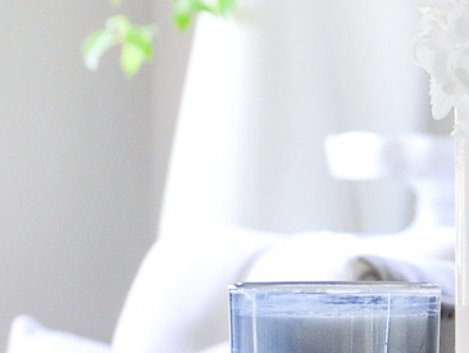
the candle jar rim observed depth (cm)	110.1
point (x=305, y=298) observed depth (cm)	109.6
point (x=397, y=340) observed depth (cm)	110.7
